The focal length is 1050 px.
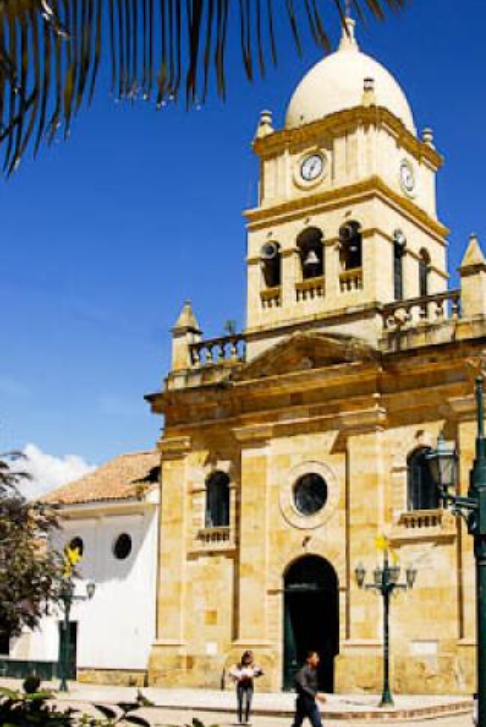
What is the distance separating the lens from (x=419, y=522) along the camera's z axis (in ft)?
88.7

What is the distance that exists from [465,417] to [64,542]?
628 inches

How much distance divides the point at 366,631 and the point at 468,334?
8156 mm

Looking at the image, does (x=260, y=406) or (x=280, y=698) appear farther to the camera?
(x=260, y=406)

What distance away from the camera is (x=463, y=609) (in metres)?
25.6

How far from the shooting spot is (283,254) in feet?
105

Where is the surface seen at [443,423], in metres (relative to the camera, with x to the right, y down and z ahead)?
(5.28, 1.57, 27.23)

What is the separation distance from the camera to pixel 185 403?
32.9 meters

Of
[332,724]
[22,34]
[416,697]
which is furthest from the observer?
[416,697]

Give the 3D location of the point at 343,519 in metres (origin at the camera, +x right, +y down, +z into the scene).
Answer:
(2.73, 4.25, 28.38)

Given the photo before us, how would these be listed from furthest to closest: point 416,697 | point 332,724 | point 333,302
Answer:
point 333,302, point 416,697, point 332,724

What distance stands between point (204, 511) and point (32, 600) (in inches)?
467

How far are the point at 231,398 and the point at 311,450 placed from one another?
3.49 metres

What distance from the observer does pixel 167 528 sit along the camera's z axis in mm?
32347

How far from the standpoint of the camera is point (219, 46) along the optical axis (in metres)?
4.32

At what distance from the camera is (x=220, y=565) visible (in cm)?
3088

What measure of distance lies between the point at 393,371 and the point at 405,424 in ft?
4.94

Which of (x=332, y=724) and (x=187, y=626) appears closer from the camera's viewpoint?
(x=332, y=724)

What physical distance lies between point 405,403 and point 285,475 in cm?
431

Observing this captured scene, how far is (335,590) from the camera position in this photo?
28.3 meters

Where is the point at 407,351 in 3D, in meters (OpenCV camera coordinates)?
(4.39, -0.33, 27.82)

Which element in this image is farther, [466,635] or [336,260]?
[336,260]

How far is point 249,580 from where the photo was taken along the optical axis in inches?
1167
